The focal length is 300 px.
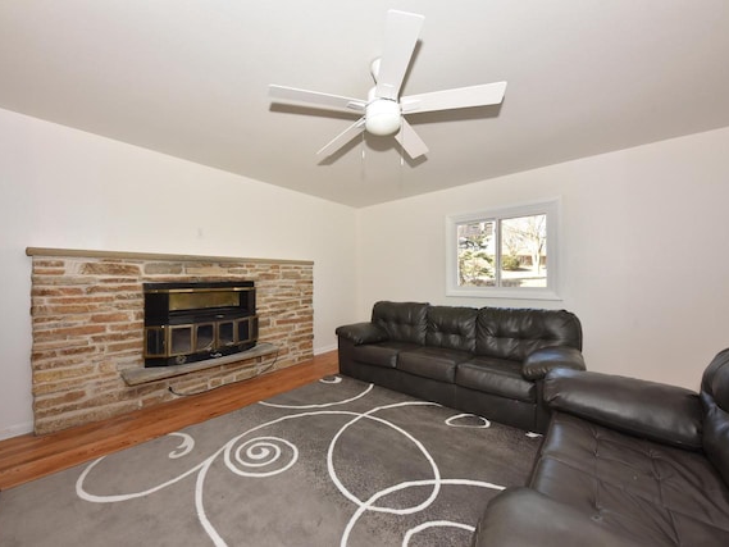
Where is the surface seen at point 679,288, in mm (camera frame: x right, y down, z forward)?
(2935, 144, 2887)

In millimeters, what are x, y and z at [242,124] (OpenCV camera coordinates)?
(-1023, -1243, 2447)

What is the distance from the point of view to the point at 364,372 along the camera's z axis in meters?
3.43

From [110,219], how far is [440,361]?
3.38 metres

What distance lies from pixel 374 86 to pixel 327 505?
95.8 inches

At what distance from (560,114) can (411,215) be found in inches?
96.3

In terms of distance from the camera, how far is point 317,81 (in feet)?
6.34

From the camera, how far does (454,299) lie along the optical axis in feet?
13.9

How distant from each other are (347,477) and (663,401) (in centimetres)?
172

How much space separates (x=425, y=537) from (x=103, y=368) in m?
2.89

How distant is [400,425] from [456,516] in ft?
3.03

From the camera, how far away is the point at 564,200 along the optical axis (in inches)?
136

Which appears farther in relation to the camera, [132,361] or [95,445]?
[132,361]

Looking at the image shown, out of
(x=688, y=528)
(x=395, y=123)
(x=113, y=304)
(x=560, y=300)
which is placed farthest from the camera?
(x=560, y=300)

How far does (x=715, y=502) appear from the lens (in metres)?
1.11

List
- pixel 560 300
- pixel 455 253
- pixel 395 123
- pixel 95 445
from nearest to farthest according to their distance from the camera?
pixel 395 123 < pixel 95 445 < pixel 560 300 < pixel 455 253

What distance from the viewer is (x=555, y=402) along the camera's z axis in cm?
176

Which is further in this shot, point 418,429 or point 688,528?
point 418,429

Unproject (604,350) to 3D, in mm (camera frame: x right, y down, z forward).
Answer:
(2506, 808, 3215)

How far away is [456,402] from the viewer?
2771 mm

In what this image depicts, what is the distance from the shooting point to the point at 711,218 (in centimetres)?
276

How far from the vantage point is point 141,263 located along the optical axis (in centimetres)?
280

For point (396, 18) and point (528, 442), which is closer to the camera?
point (396, 18)
